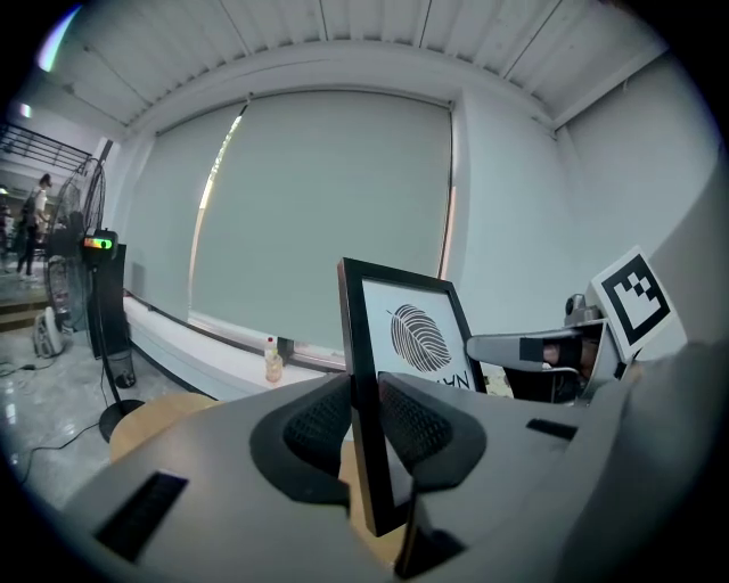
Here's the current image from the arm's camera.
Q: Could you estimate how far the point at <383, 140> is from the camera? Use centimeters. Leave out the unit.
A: 112.4
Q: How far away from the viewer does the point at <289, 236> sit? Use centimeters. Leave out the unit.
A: 115.8
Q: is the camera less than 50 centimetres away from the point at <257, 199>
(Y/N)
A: N
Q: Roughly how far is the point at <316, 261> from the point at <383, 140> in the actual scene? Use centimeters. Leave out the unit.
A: 110.4
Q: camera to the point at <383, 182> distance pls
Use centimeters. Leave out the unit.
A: 113.9
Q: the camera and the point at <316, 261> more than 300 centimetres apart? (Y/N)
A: N
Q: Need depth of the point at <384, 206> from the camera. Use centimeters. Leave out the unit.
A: 114.5
